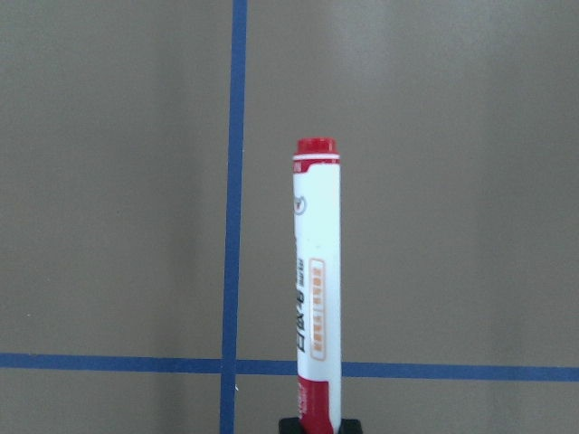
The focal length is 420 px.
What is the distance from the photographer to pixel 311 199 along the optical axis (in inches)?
4.80

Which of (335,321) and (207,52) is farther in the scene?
(207,52)

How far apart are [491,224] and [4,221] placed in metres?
0.338

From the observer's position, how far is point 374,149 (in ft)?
0.960

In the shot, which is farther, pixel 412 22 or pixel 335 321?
pixel 412 22

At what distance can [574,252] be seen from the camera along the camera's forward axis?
29.2cm

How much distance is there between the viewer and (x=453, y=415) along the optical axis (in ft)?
0.951

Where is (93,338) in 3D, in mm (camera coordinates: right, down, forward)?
(-135, 83, 290)

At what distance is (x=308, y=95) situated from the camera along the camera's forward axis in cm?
29.3

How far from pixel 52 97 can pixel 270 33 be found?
0.158 m

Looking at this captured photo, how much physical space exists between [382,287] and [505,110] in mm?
151

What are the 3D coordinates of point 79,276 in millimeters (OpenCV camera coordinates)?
(-146, 40, 290)

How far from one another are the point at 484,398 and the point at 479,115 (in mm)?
197

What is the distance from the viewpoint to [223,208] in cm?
29.2

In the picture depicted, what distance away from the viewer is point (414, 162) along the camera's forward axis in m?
0.293

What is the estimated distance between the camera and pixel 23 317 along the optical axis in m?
0.290

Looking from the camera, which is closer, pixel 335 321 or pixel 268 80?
pixel 335 321

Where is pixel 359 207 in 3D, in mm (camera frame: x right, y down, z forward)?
(49, -8, 292)

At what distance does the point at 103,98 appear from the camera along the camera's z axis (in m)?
0.293

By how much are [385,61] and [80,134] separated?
21.9cm

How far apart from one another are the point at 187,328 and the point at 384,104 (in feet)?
0.681
